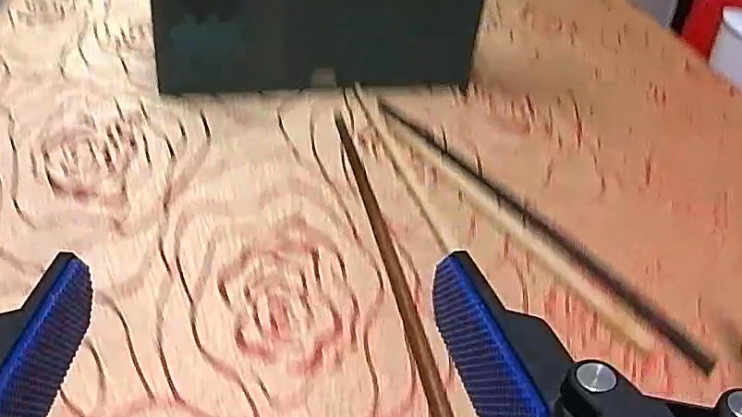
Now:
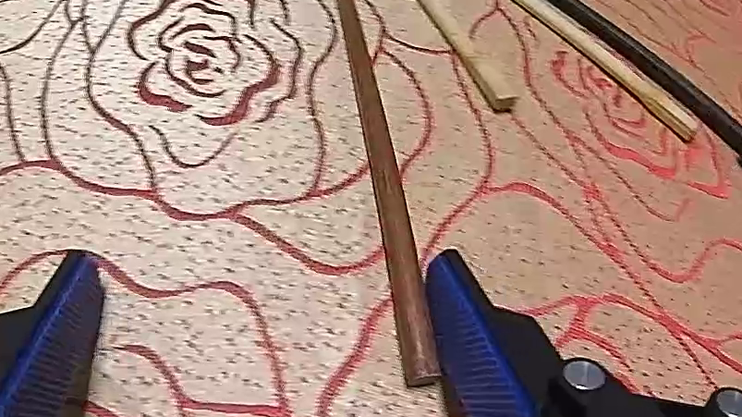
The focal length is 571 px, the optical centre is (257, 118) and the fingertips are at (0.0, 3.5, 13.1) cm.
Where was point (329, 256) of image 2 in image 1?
out of view
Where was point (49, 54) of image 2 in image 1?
[156, 299]
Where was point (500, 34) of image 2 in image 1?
[507, 277]
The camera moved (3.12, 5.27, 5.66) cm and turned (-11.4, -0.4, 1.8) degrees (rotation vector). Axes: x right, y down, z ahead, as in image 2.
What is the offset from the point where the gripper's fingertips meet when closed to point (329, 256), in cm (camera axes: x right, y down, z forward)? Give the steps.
Same point in image 1: out of view, so can't triangulate
Depth ≈ 13.0 cm
Right of the camera = (x − centre x) × depth ÷ focal length = (329 − 257) × 13.0 ÷ 571 = 1.6 cm
Down from the camera = (y − centre y) × depth ÷ focal length = (256 − 118) × 13.0 ÷ 571 = 3.1 cm
Offset = (right, down, depth) − fingertips = (1.6, 3.1, 13.0) − (0.0, 3.5, 13.1) = (1.6, -0.4, -0.1) cm
Between the fingers? yes
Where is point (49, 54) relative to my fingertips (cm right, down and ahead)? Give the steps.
Same point in image 1: (156, 299)
Lens distortion: too large to triangulate
Depth ≈ 18.4 cm
Right of the camera ≈ -7.0 cm
Down from the camera ≈ -2.2 cm
Offset = (right, down, depth) − fingertips = (-7.0, -2.2, 18.4) − (0.0, 3.5, 13.1) = (-7.0, -5.7, 5.3) cm
Between the fingers? no
